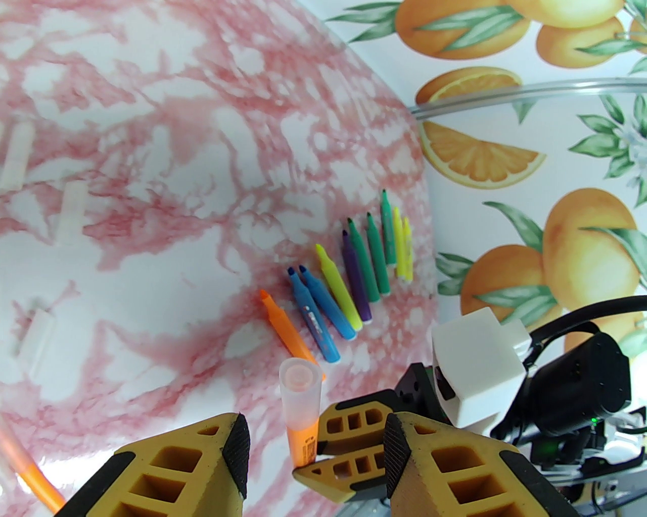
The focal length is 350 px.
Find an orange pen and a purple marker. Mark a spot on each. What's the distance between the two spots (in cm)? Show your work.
Orange pen: at (277, 316), depth ≈ 28.7 cm
Purple marker: at (354, 273), depth ≈ 41.2 cm
Gap across the image ≈ 8.5 cm
Depth gap = 41.2 - 28.7 = 12.5 cm
Distance = sqrt(gap across the image^2 + depth gap^2) = sqrt(8.5^2 + 12.5^2) = 15.1 cm
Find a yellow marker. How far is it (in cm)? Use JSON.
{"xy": [331, 273], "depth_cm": 36.4}
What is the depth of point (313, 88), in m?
0.390
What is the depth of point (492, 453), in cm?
6.0
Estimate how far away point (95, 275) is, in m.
0.169
